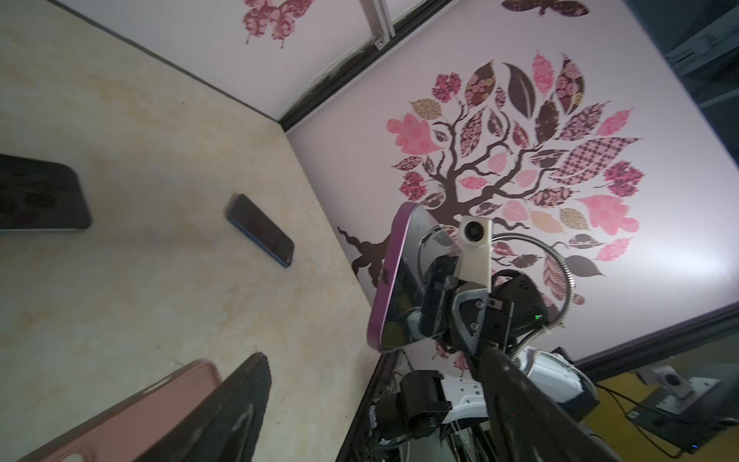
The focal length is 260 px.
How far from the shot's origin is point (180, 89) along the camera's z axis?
0.481 m

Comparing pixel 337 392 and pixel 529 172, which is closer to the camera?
pixel 337 392

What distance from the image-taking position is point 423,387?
1.511 feet

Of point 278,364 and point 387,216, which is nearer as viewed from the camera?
point 278,364

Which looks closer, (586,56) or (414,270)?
(414,270)

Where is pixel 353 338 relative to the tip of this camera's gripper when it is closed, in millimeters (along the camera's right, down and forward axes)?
(-45, 205, 501)

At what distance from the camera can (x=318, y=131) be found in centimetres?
86.3

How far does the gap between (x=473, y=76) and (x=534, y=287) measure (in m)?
0.631

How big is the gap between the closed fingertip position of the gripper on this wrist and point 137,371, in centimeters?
27.5

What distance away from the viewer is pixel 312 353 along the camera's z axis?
452 mm

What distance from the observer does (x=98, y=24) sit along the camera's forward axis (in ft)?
1.354

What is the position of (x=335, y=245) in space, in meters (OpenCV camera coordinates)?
(-0.113, 0.066, 0.748)

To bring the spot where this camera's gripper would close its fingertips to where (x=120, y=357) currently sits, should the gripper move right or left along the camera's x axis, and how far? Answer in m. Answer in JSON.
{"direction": "left", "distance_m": 0.229}

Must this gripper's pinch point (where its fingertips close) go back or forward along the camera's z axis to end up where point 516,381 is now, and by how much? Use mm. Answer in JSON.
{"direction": "back", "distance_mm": 19}

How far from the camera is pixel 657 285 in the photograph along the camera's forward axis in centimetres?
63.9

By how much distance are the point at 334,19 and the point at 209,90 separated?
359 mm

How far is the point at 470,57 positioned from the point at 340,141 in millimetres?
445

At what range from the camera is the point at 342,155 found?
2.768ft

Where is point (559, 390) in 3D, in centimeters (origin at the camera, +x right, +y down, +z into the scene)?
(30.0, 25.8, 41.8)

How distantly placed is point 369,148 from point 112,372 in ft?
2.355

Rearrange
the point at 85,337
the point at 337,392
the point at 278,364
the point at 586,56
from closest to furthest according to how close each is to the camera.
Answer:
the point at 85,337, the point at 278,364, the point at 337,392, the point at 586,56

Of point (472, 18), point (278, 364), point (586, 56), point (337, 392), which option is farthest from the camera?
point (472, 18)

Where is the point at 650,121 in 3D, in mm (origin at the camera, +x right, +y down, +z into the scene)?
(684, -227, 638)

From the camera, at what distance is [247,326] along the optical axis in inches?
14.34

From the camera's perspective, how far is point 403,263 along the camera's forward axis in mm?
122

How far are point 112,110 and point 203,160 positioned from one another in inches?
4.84

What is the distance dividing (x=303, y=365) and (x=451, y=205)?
55.0cm
